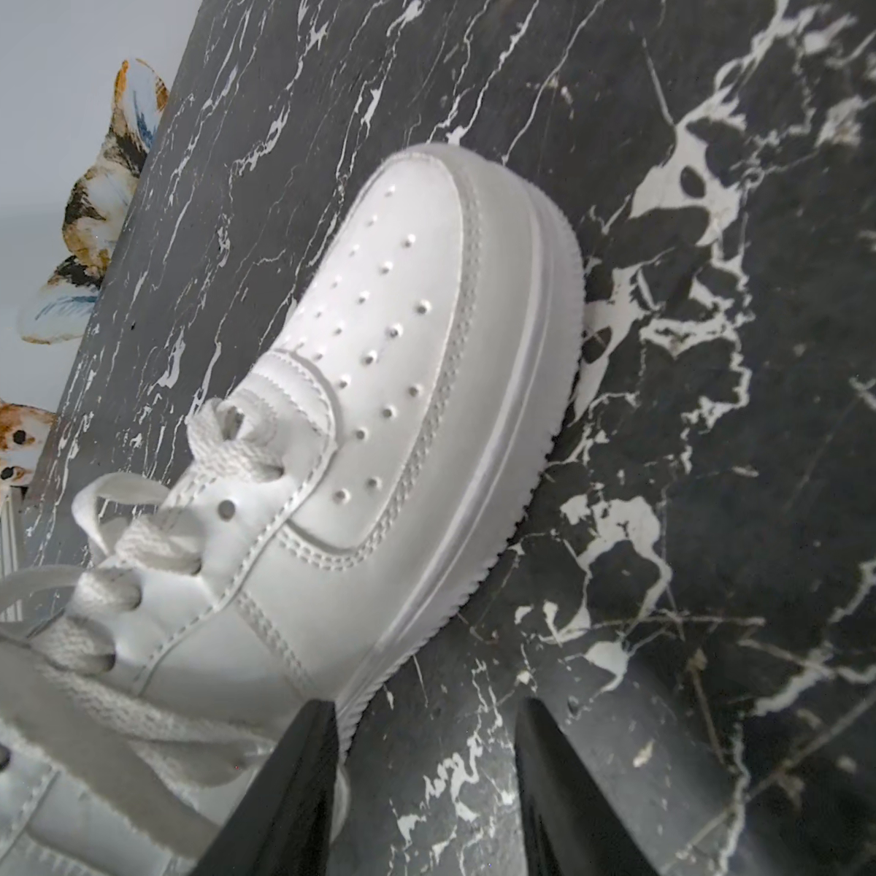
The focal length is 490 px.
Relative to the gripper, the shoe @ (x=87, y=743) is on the left.
